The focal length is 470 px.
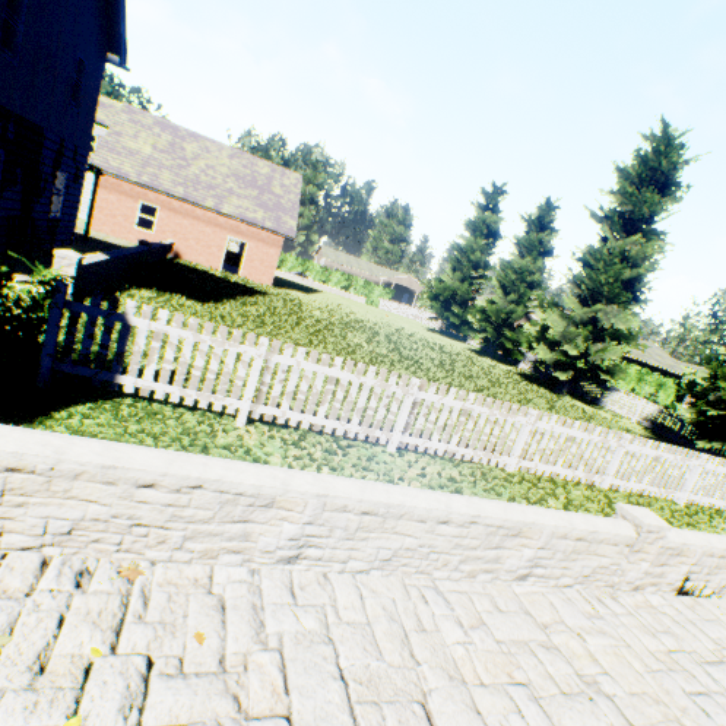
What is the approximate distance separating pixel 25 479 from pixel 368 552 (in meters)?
2.61

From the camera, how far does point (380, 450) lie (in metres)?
7.66

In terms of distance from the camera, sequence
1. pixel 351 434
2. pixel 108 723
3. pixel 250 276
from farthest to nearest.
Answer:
pixel 250 276 > pixel 351 434 > pixel 108 723

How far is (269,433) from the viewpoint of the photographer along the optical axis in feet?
23.2

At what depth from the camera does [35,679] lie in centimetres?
254

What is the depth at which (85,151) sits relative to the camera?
18336 mm

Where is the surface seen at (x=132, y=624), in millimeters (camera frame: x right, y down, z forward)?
(-1463, 1676, 3036)

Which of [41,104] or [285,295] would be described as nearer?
[41,104]

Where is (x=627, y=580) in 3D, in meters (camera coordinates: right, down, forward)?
(3.11, 2.56, 5.12)

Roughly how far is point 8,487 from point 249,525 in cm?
159

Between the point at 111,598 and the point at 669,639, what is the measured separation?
207 inches

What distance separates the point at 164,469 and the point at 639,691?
14.0 ft

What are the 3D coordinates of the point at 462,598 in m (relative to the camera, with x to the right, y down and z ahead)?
(0.95, 2.23, 4.24)

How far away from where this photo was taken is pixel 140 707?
8.30 feet

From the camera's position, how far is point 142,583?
3.39 m

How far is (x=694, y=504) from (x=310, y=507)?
10968mm

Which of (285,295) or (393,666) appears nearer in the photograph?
(393,666)

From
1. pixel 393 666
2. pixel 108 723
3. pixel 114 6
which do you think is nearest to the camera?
pixel 108 723

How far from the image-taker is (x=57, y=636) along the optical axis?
2827 mm

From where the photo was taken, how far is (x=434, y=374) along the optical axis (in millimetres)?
16758

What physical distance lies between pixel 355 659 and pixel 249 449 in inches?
135

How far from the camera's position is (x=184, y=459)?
3.60 meters

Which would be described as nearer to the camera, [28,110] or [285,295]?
[28,110]
